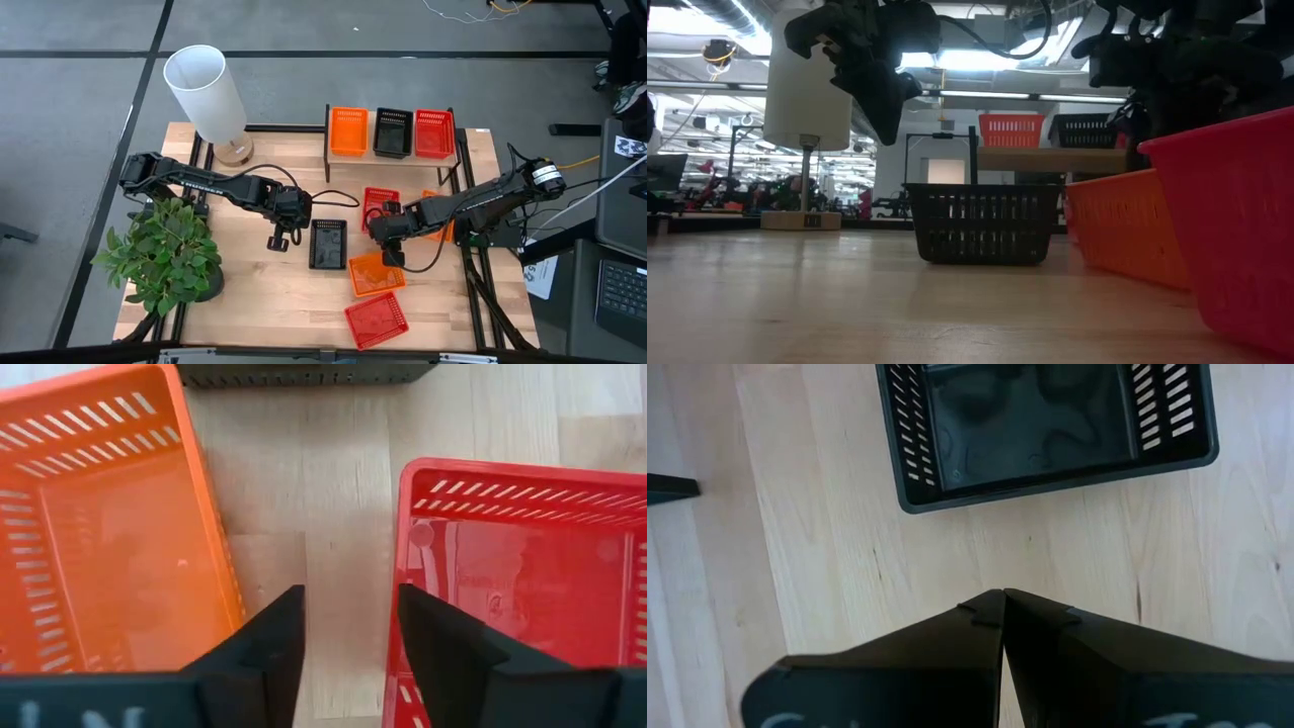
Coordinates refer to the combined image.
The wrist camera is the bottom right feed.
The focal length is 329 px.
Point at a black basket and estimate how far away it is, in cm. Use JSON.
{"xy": [1040, 425], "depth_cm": 20.6}
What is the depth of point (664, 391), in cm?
22.4
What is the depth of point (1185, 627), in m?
0.205
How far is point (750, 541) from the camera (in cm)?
22.4
